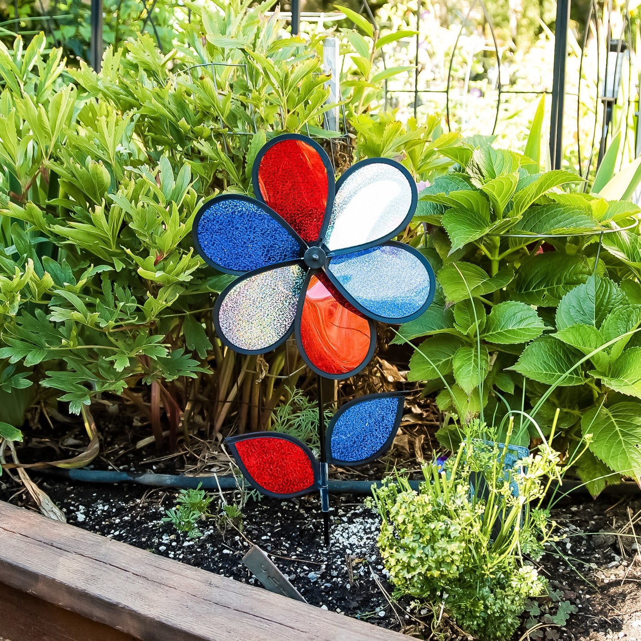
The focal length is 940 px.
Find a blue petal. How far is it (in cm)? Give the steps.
Pixel: (385, 281)
Edges: (329, 268), (433, 292)
Size in the image = √((433 - 329)² + (292 - 268)²) = 107 px
Physical size ≈ 12.9 cm
Distance = focal length · physical size / size in the image = 940 · 12.9 / 107 = 113.3 cm
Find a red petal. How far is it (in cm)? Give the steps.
Pixel: (295, 185)
Edges: (281, 140), (312, 241)
Size in the image = √((312 - 281)² + (241 - 140)²) = 106 px
Physical size ≈ 12.9 cm
Distance = focal length · physical size / size in the image = 940 · 12.9 / 106 = 114.4 cm
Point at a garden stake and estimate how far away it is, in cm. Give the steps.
Pixel: (314, 297)
Edges: (314, 143), (327, 544)
Size in the image = √((327 - 314)² + (544 - 143)²) = 401 px
Physical size ≈ 48.6 cm
Distance = focal length · physical size / size in the image = 940 · 48.6 / 401 = 113.9 cm
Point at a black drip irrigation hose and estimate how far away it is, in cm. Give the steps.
Pixel: (186, 480)
Edges: (37, 472), (417, 488)
Size in the image = √((417 - 37)² + (488 - 472)²) = 380 px
Physical size ≈ 55.6 cm
Distance = focal length · physical size / size in the image = 940 · 55.6 / 380 = 137.5 cm
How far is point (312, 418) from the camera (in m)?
1.416
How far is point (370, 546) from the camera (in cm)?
125.0
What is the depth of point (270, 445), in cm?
118.4
